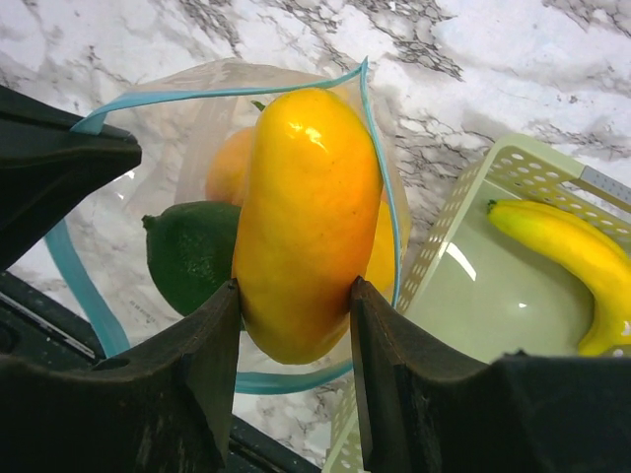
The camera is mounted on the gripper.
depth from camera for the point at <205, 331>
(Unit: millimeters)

~92 mm

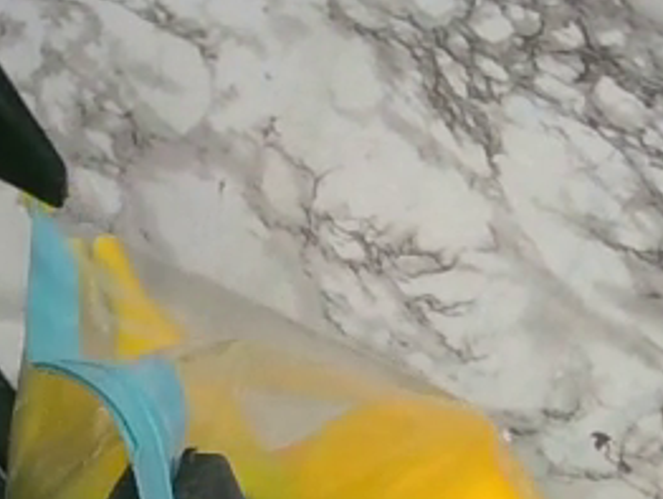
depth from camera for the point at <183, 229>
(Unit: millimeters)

~578 mm

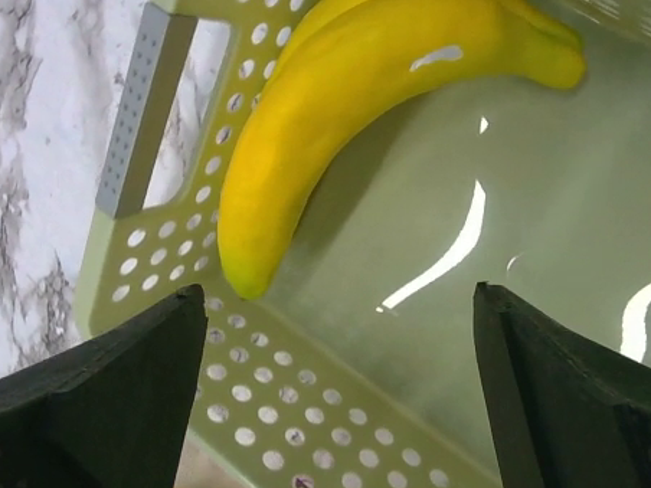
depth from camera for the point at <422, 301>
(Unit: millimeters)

~251 mm

